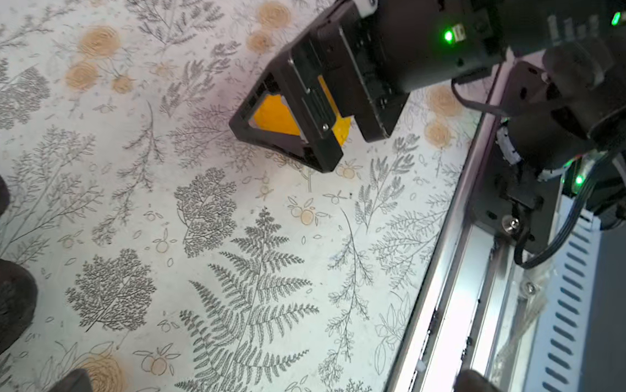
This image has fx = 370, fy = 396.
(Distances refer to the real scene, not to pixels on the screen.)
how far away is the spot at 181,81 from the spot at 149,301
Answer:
19.1 cm
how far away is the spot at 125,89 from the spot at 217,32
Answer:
11.0 cm
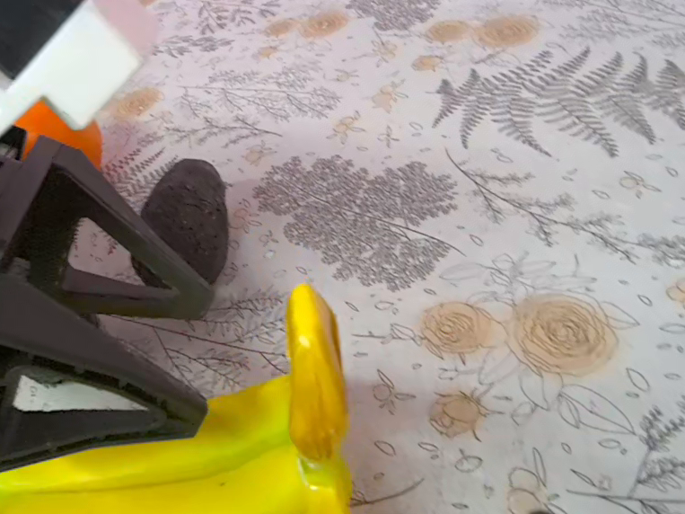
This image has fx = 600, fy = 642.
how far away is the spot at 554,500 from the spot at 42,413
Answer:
17.6 cm
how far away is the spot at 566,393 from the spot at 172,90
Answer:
36.7 cm
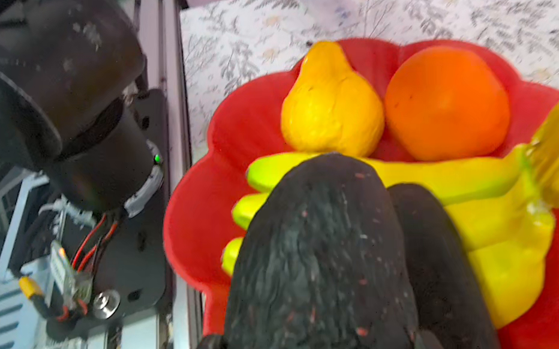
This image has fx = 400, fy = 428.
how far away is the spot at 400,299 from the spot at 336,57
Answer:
20.8 cm
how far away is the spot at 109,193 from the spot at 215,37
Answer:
21.9 cm
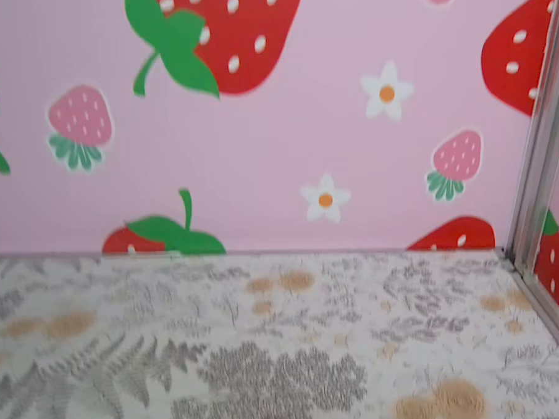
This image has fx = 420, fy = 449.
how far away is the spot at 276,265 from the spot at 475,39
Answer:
34.0 cm
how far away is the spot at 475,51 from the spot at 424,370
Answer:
33.6 cm
